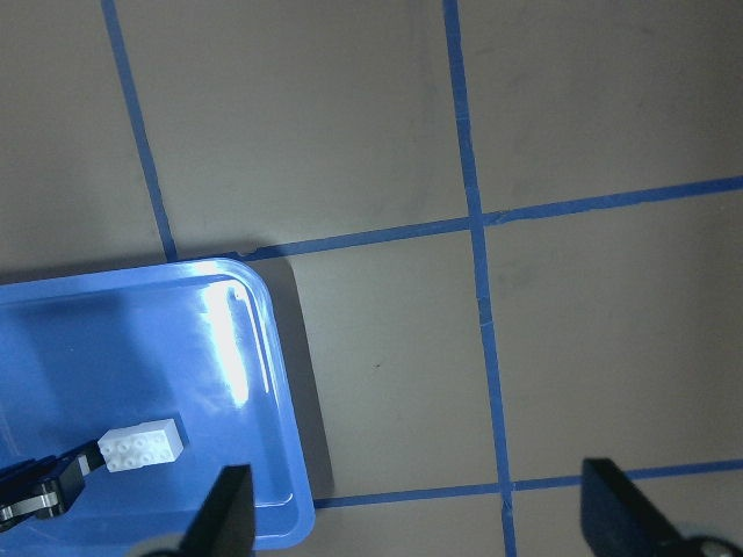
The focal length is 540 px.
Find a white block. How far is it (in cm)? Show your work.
Location: (148, 443)
Edges: (101, 453), (179, 438)
Span in pixels = sqrt((179 - 101)^2 + (453 - 438)^2) = 79 px
Actual span ≈ 6.8 cm
Distance = focal length * actual span / span in pixels = 540 * 6.8 / 79 = 46.5 cm
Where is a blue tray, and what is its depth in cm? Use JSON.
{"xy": [117, 348], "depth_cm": 46.6}
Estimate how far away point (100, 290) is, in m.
0.422
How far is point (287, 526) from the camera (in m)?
0.477
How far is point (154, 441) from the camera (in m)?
0.464
